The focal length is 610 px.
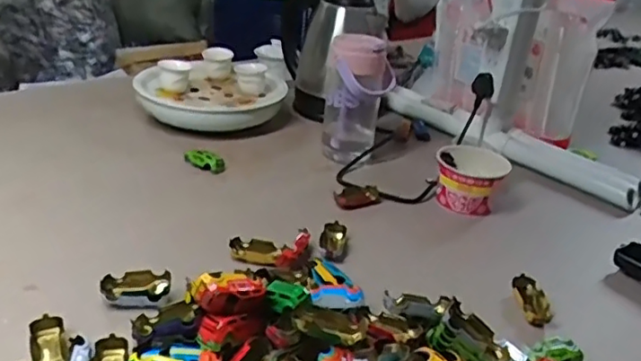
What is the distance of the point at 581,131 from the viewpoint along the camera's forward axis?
96.4 cm

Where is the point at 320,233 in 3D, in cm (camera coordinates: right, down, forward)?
(-0.1, 6.3, 71.8)

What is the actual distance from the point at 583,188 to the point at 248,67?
1.790 feet

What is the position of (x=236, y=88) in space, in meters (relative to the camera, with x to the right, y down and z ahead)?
(-0.143, -0.157, 1.046)

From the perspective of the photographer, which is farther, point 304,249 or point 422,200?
point 422,200

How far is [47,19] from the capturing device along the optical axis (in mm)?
2153

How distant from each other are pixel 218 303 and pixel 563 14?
2.265ft

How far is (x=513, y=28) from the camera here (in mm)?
906

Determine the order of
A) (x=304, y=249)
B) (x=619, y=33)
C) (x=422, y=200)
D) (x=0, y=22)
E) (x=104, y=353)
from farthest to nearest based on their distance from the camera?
(x=0, y=22) > (x=619, y=33) > (x=422, y=200) > (x=304, y=249) > (x=104, y=353)

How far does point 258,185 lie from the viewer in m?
0.84

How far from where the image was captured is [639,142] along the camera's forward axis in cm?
92.6

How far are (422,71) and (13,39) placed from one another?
1624 millimetres

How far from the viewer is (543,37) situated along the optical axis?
954 mm

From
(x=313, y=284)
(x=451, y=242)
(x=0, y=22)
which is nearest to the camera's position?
(x=313, y=284)

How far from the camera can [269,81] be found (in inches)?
40.61

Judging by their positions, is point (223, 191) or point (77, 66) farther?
point (77, 66)

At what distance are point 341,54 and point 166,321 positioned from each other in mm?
465

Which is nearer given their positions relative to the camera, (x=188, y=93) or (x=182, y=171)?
(x=182, y=171)

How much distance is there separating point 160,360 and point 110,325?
9.6cm

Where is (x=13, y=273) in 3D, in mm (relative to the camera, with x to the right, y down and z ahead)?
(-310, 94, 620)

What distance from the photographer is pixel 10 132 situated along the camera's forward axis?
2.885ft

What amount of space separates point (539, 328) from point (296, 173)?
1.298 ft

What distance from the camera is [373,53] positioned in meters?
0.85
